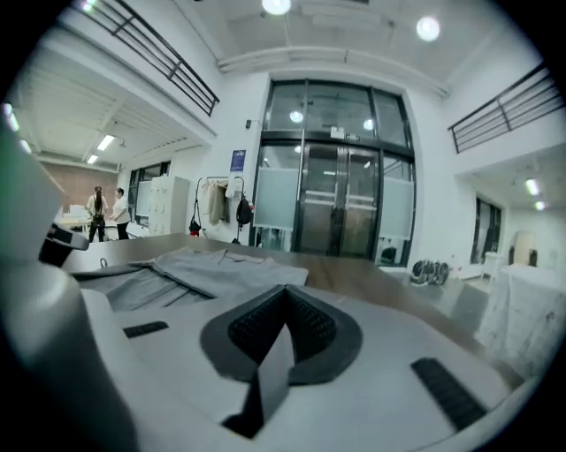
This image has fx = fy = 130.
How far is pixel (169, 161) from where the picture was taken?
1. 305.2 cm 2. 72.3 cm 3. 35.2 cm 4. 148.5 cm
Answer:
1
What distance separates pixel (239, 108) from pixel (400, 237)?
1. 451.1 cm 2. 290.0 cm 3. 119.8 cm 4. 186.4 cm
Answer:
1
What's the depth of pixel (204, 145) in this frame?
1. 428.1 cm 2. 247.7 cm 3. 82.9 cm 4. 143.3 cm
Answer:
2
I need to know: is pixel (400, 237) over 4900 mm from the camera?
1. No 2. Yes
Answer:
1
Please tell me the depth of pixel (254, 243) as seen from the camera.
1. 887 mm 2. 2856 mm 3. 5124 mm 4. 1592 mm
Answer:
2
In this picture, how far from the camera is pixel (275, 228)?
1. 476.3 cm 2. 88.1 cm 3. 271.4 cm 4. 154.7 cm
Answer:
3
